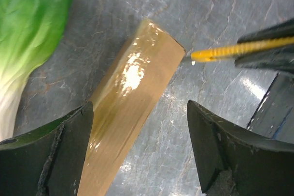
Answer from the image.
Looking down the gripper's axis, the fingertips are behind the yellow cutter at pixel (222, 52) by 49 millimetres.
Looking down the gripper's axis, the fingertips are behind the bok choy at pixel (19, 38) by 68 millimetres.
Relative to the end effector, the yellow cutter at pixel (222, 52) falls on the right.
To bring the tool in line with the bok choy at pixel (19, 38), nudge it left.
